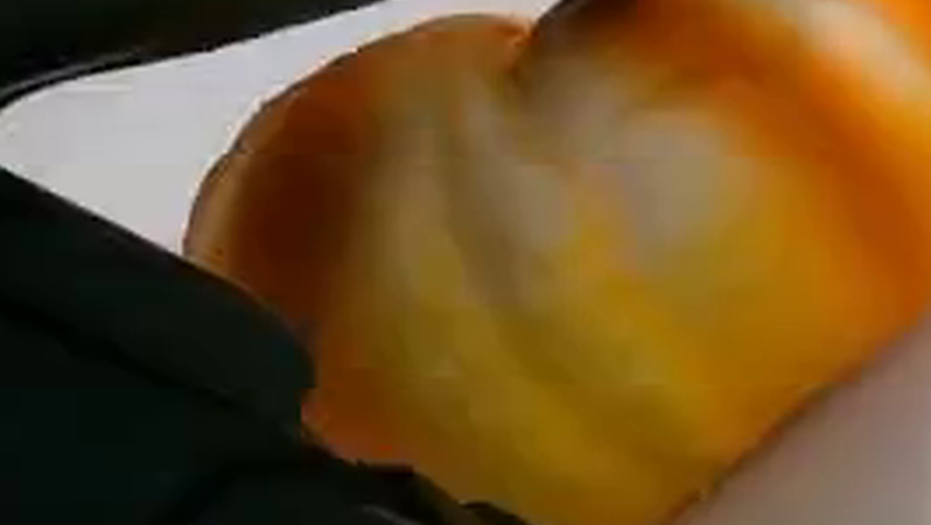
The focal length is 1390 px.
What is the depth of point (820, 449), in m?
0.153
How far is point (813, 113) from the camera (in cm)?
13.8
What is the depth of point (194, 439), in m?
0.088
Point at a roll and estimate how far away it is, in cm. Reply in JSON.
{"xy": [635, 260], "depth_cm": 13.3}
